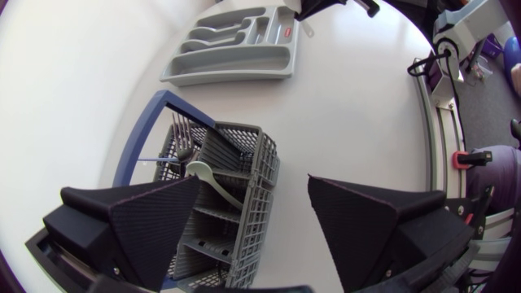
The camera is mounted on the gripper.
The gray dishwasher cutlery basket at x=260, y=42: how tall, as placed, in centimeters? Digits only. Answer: 5.6
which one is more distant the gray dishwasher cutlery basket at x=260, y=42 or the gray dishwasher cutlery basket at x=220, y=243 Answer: gray dishwasher cutlery basket at x=260, y=42
